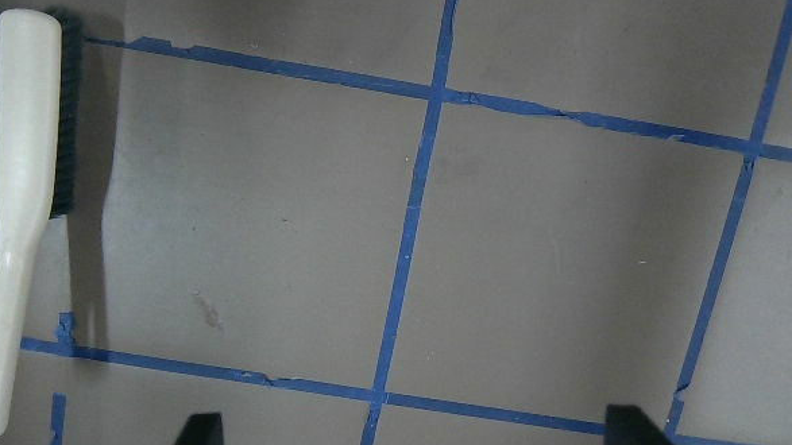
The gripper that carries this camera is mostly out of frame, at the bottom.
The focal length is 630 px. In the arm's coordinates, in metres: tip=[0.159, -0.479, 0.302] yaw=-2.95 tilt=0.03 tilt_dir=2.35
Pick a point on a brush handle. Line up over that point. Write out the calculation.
Brush handle: at (29, 35)
Going straight down, the gripper lands at: (374, 221)
Gap right in the picture ≈ -0.215 m
Gap up in the picture ≈ 0.131 m
Picture right, in the arm's axes = (cos(yaw), sin(yaw)) = (cos(-2.95), sin(-2.95)) = (-0.982, -0.190)
Picture up, in the arm's axes = (-sin(yaw), cos(yaw)) = (0.190, -0.982)
Move = gap right × picture right + gap up × picture up = -0.215 × (-0.982, -0.190) + 0.131 × (0.190, -0.982) = (0.236, -0.088) m
Target = tip + move = (0.159, -0.479) + (0.236, -0.088) = (0.395, -0.567) m
Length of the move = √(0.236² + (-0.088)²) = 0.252 m
Lined up before moving (within 0.02 m)? 0.252 ≥ 0.02, so no
